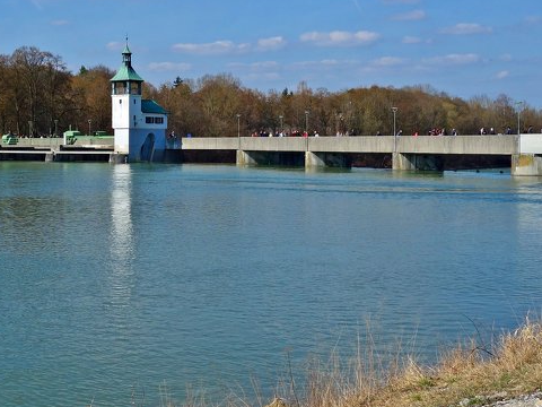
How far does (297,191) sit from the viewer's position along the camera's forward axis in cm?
6410

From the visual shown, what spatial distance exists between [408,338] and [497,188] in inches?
2082

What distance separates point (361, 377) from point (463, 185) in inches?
2431

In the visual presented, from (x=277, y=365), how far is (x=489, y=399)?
5.77 meters

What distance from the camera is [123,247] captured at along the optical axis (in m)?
32.0

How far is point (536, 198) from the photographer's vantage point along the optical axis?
56.7 meters

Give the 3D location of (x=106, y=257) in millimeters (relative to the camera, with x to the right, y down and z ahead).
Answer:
(-5443, 1789, 29215)

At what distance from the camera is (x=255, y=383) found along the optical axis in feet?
46.2

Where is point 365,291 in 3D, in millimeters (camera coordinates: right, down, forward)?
(2279, 2186, 23257)

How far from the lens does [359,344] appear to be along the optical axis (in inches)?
651

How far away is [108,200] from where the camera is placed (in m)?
54.5

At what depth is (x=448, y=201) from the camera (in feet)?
181

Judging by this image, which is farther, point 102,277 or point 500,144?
point 500,144

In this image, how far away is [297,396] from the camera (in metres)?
13.1

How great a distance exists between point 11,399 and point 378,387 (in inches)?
213

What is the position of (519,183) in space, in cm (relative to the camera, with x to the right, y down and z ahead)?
(1908, -162, 7421)

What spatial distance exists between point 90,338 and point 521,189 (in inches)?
2101

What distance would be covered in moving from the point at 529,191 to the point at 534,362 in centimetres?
5335

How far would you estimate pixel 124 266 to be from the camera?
2714 cm
